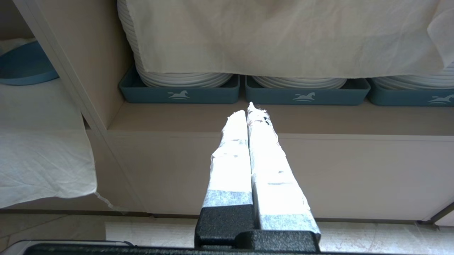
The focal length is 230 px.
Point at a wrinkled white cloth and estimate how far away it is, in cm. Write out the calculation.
Location: (46, 153)
Endpoints: (37, 83), (48, 196)
Span in pixels = √((48 - 37)² + (196 - 83)²) = 114 px
Actual span ≈ 22.2 cm
Depth = focal length · actual span / span in pixels = 230 · 22.2 / 114 = 44.8 cm
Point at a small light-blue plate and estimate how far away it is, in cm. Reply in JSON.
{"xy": [27, 69], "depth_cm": 45.7}
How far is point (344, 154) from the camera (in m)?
0.45
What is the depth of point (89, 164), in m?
0.45
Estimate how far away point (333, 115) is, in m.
0.46
